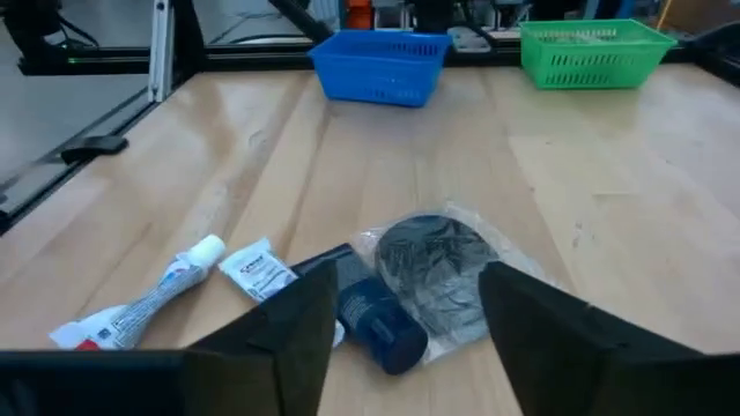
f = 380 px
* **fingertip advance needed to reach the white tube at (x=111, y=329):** 68 mm
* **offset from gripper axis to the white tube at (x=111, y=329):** 149 mm to the left, 73 mm down
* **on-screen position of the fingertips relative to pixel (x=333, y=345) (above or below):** above
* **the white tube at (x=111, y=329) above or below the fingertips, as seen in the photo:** below
